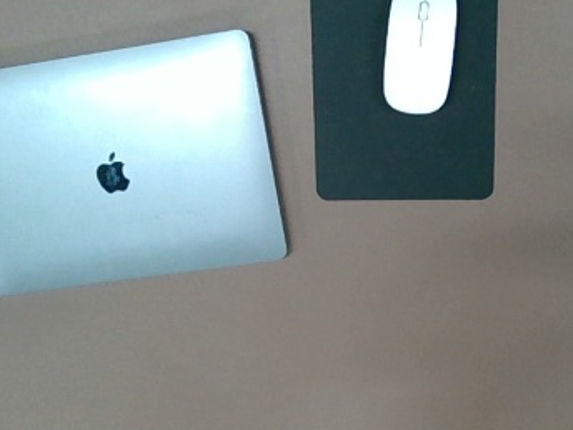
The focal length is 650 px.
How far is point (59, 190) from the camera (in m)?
0.609
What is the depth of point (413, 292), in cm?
62.2
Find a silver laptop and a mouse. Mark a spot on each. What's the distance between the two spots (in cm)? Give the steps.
Silver laptop: at (117, 164), depth ≈ 60.0 cm
Mouse: at (423, 12), depth ≈ 54.7 cm
Offset in the image plane ≈ 30.7 cm
Depth offset = 60.0 − 54.7 = 5.3 cm
Distance = √(offset in the image plane² + depth offset²) = √(30.7² + 5.3²) = 31.2 cm
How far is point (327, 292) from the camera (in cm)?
62.6
